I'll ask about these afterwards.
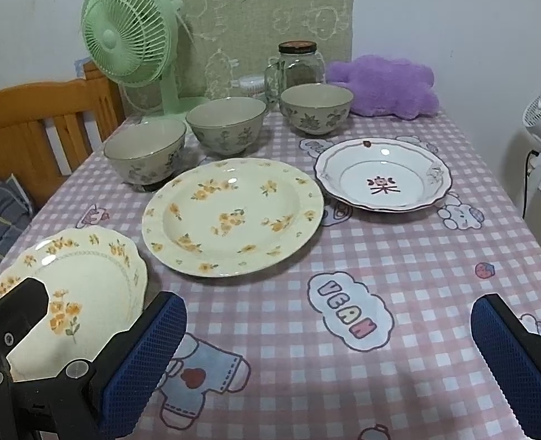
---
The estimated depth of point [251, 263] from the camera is 0.32 m.
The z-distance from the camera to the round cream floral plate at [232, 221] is 0.41 m.
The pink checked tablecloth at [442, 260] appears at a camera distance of 0.33 m.
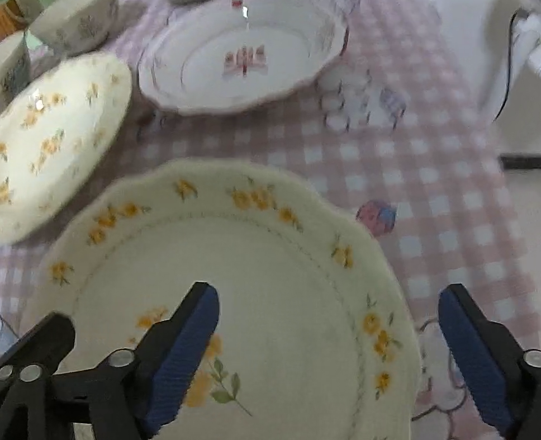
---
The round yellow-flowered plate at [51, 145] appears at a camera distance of 0.28 m.
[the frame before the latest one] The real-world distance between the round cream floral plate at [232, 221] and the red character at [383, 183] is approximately 0.21 m.
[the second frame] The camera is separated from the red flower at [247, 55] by 0.28 m.
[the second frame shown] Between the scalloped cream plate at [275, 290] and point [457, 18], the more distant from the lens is point [457, 18].
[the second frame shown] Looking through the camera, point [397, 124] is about 0.23 m away.
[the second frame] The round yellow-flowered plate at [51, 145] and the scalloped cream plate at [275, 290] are 0.26 m apart.
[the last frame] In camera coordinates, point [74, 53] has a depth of 0.35 m.
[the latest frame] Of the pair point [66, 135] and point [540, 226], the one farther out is point [540, 226].
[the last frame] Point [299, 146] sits 0.23 m from the camera.
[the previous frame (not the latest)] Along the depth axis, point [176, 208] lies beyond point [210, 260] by 0.09 m.
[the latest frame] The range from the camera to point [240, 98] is 0.22 m.
